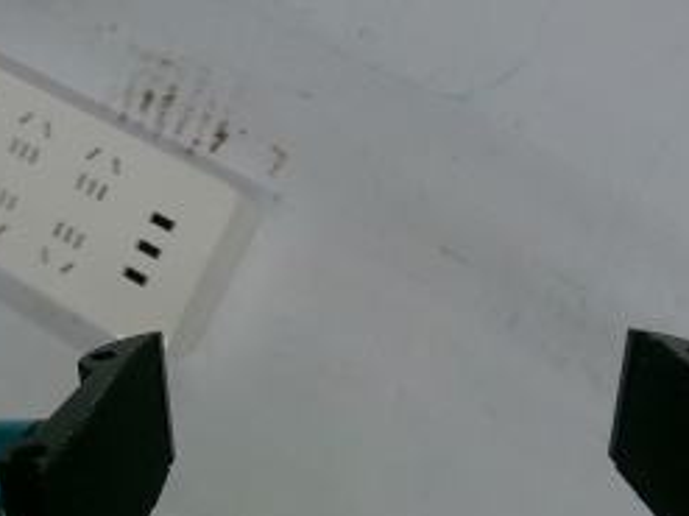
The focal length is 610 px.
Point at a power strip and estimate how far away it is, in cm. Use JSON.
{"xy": [87, 213], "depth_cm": 28.3}
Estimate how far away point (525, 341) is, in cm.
27.2
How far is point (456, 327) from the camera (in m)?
0.278
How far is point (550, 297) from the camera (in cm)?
27.0
